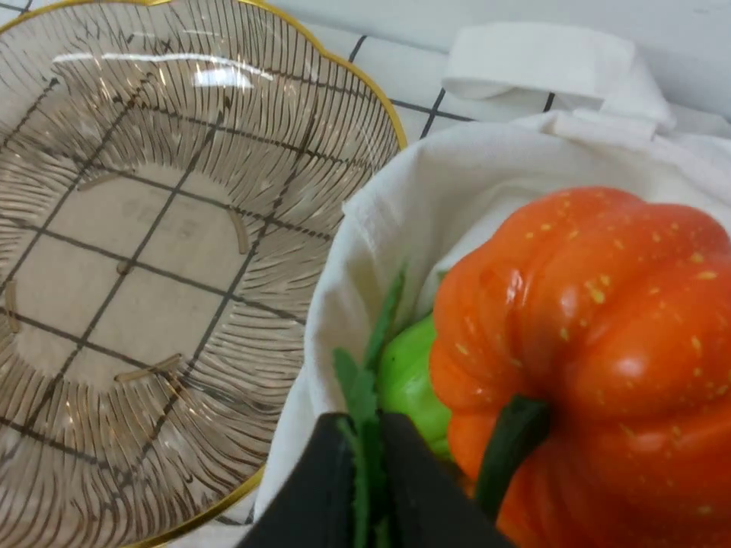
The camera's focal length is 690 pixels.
Of the surface at (42, 306) and the surface at (671, 514), the one nearer the lens is the surface at (671, 514).
From the pumpkin at (623, 343) to the surface at (523, 501) it is 4.4 cm.
Measured point to point, the surface at (26, 125) and the surface at (186, 36) are 9.0 cm apart.
The depth at the pumpkin at (623, 343) is 15.0 cm.
In the comparison between the surface at (242, 399) and the surface at (26, 125), the closer to the camera is the surface at (242, 399).
The surface at (186, 36) and the surface at (523, 501) differ in depth, and the closer of them is the surface at (523, 501).
From the look of it, the surface at (639, 285) is 15.3 cm from the camera.
